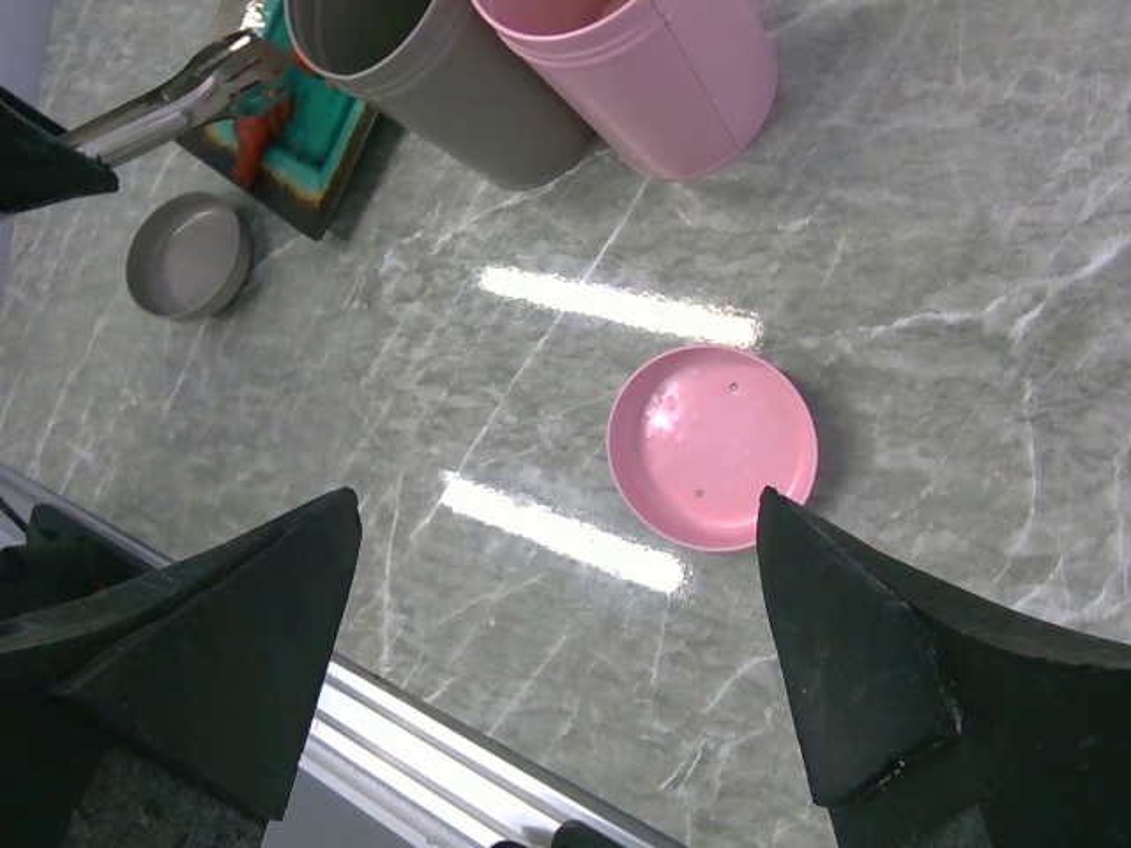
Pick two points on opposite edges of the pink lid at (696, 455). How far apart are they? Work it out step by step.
True span: about 11.0 cm
Endpoints: (631, 510), (788, 380)
Span in the image = sqrt((788 - 631)^2 + (510 - 380)^2) = 204 px
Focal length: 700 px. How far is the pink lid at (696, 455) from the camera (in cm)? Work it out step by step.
Depth = focal length * true span / span in the image = 700 * 11.0 / 204 = 37.7 cm
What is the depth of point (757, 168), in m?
0.392
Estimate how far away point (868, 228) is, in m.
0.365
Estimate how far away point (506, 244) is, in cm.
46.2
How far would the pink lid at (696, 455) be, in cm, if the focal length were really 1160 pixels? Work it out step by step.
Depth = focal length * true span / span in the image = 1160 * 11.0 / 204 = 62.5 cm
